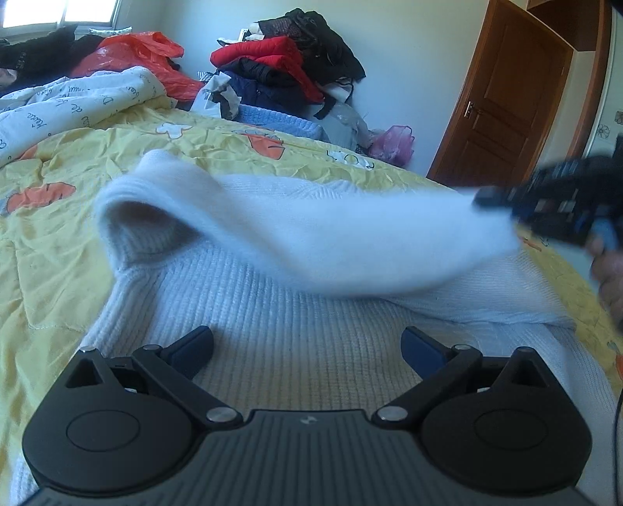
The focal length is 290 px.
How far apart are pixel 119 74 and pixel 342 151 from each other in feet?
1.655

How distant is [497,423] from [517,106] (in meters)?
2.646

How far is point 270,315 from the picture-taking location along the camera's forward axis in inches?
6.34

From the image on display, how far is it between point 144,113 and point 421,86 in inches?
83.07

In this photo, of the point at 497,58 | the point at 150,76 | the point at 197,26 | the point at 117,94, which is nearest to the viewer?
the point at 117,94

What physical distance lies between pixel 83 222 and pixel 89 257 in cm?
5.0

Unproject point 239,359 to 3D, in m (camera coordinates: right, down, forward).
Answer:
(-0.033, 0.049, 0.134)

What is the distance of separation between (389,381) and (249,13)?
102.07 inches

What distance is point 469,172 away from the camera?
2054 mm

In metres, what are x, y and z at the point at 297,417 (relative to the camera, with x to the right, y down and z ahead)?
(-0.002, 0.036, 0.059)

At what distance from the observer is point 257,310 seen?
0.527ft

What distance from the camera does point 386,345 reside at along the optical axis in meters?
0.167

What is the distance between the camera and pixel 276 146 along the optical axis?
0.454m

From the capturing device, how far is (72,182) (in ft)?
0.732

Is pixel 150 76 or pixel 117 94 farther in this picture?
pixel 150 76

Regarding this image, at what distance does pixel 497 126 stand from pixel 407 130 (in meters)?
0.860

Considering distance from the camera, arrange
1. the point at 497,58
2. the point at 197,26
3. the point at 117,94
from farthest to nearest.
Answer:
the point at 197,26 > the point at 497,58 > the point at 117,94

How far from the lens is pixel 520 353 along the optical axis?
7.6 centimetres

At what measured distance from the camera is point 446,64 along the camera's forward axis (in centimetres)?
167.2

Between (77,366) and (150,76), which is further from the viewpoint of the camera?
(150,76)

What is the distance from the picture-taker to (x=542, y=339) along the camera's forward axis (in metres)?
0.226

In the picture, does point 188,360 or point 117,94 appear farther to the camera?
point 117,94

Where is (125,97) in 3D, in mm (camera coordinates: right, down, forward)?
(-320, -286, 380)
